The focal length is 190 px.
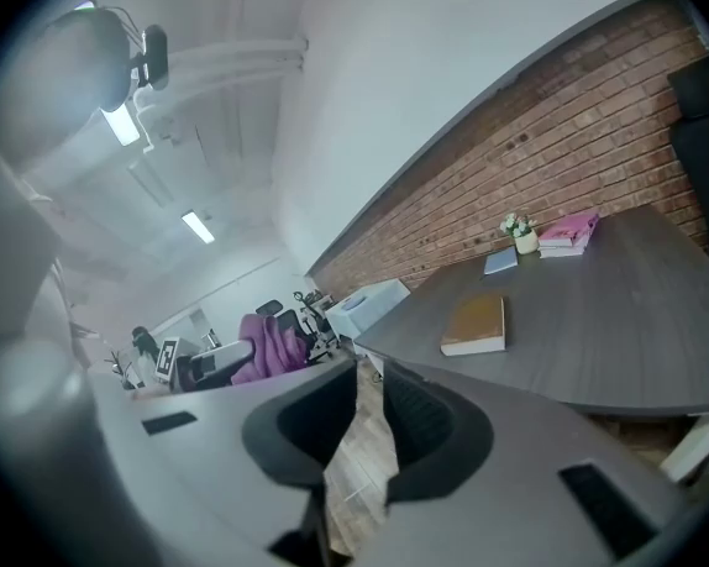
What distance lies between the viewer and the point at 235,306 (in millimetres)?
3874

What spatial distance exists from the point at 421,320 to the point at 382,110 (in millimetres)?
1112

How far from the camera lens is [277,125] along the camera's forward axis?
1795mm

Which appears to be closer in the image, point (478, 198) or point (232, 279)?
point (478, 198)

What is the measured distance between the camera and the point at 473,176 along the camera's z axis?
0.745m

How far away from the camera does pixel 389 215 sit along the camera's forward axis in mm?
1390

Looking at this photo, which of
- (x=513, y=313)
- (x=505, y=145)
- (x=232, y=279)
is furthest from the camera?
(x=232, y=279)

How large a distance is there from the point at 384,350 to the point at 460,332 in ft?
0.999

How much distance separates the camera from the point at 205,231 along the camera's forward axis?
2710 millimetres

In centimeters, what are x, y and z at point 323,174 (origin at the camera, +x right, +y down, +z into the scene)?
(-30.8, -101.5, 158.1)

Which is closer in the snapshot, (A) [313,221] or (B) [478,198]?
(B) [478,198]

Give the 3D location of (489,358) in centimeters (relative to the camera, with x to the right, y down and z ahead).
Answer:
(29.5, 17.2, 34.0)

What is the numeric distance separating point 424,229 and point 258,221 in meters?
4.304

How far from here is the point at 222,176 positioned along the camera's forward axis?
220.6 cm

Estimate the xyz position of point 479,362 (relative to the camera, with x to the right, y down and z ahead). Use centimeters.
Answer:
(27.8, 18.3, 35.3)

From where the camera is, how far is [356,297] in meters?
1.825

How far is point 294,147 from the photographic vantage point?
5.684 ft

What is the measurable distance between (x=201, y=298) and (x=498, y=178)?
5.177 m

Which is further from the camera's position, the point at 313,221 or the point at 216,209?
the point at 216,209

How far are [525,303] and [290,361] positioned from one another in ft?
1.887

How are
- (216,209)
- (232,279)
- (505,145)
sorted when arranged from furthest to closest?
(232,279) > (216,209) > (505,145)

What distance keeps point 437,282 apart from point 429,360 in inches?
24.23

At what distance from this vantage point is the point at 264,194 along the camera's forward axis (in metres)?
3.262
